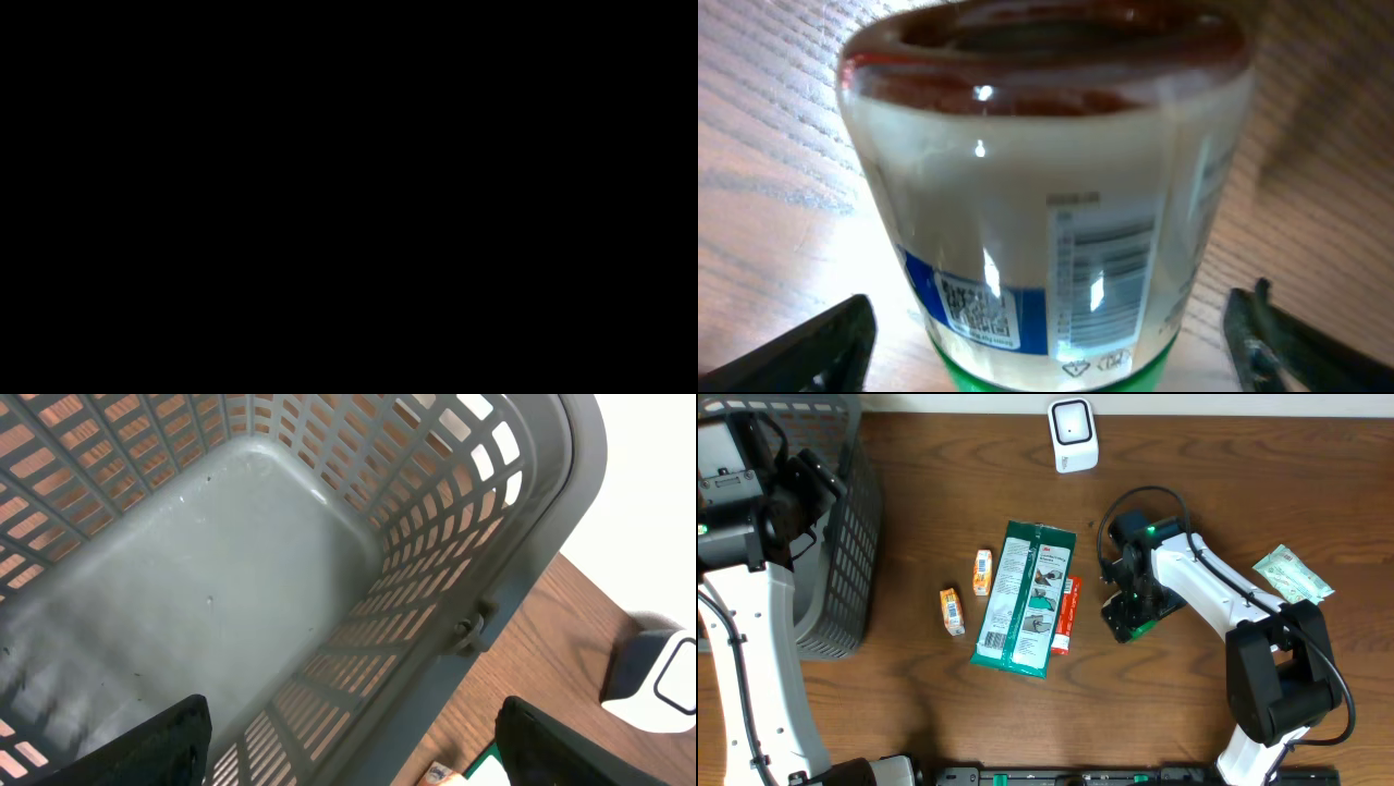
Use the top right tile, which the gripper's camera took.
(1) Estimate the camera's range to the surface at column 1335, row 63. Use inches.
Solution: I'd estimate 3.6 inches.
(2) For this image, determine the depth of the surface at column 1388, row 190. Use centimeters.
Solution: I'd say 11.3 centimeters.
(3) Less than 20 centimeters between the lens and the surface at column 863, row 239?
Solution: Yes.
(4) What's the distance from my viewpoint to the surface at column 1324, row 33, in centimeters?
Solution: Around 8.7 centimeters.
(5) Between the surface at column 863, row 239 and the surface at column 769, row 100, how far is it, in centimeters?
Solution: Somewhere around 5.9 centimeters.
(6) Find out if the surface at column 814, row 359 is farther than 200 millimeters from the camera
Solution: No.
